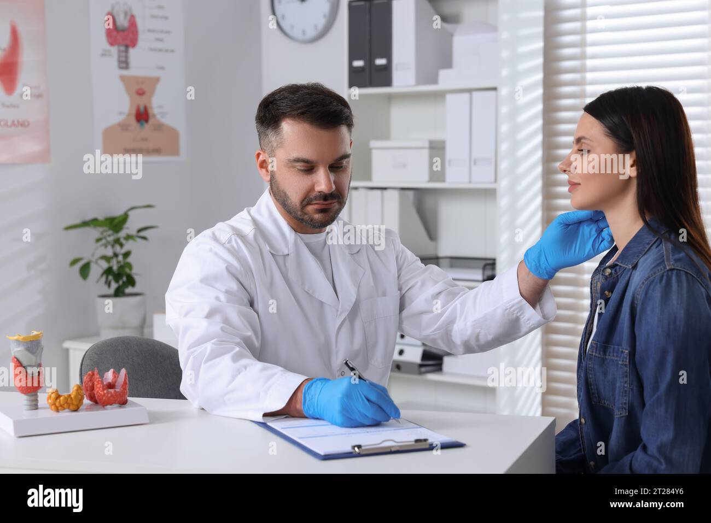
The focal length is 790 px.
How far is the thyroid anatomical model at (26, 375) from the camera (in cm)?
133.2
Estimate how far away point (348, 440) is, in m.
1.159
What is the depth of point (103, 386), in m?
1.374
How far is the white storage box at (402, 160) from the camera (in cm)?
293.4
